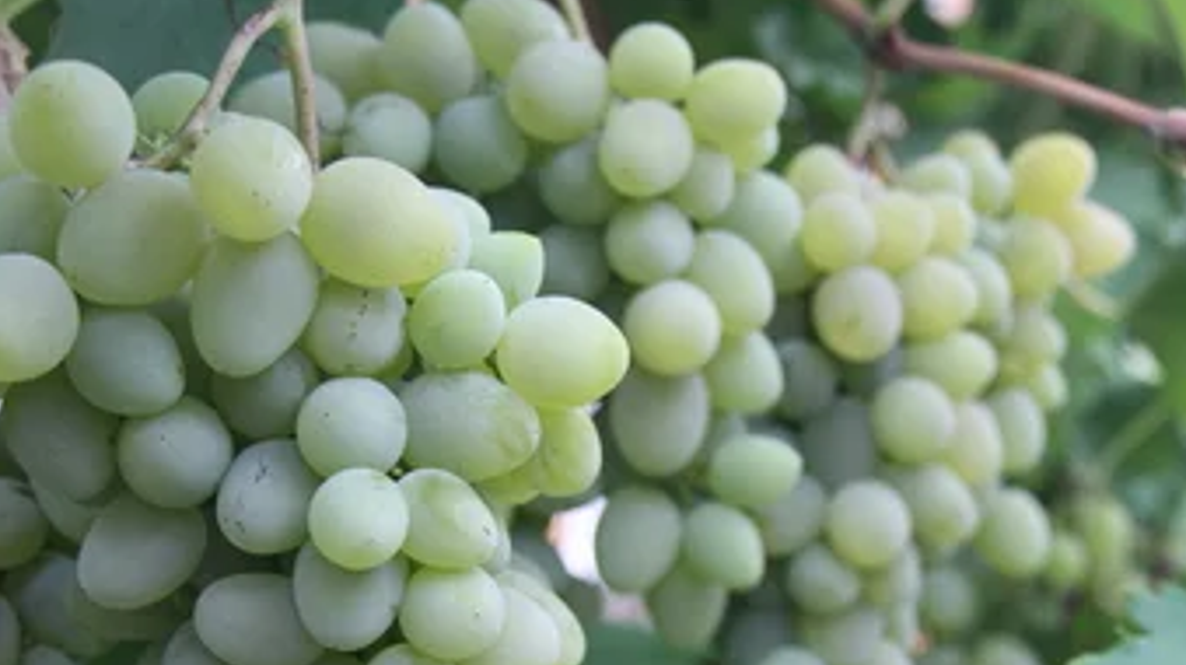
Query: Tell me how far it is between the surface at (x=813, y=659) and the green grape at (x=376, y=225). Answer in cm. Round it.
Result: 16 cm
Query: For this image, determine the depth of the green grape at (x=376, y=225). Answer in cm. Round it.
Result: 41 cm
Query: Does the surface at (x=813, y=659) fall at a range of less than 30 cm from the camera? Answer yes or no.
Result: no
